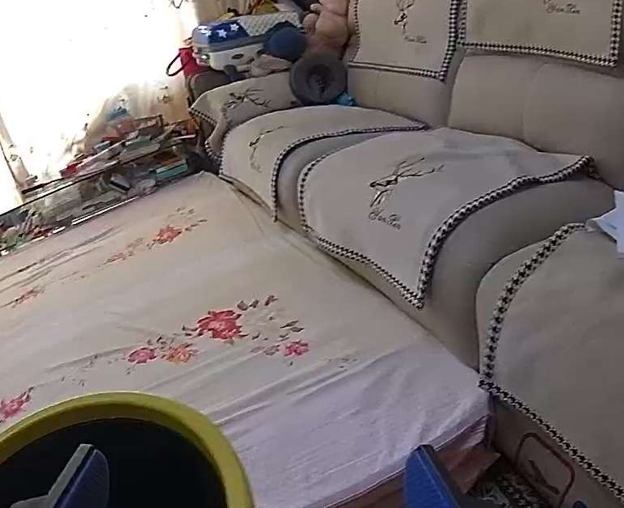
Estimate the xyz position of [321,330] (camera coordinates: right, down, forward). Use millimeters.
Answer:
(22, 171, 1116)

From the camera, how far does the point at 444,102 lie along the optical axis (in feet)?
5.074

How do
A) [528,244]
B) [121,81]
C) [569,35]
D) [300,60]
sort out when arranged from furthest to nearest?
[121,81]
[300,60]
[569,35]
[528,244]

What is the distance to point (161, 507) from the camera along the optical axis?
12.73 inches

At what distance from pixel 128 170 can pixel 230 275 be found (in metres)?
1.234

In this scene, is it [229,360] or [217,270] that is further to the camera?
[217,270]

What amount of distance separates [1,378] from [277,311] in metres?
0.799

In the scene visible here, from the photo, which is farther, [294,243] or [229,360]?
[294,243]

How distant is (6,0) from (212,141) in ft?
4.695

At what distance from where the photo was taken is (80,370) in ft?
3.714

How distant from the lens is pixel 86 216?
2223 millimetres

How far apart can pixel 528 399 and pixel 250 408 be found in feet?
1.689

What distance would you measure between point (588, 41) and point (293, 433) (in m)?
1.131

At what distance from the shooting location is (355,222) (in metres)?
1.134

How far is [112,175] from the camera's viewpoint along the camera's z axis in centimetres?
230.2

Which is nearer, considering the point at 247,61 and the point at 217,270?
the point at 217,270

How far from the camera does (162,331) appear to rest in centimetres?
122.3

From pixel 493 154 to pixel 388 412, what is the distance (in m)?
0.628

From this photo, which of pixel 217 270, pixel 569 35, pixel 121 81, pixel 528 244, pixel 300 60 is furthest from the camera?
pixel 121 81

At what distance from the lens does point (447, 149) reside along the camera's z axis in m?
1.154

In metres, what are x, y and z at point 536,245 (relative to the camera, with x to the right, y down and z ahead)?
(0.379, -0.025, 0.782)

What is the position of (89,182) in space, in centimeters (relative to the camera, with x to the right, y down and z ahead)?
(-106.9, -37.7, 224.7)

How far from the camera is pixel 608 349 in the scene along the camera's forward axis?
57.4 centimetres
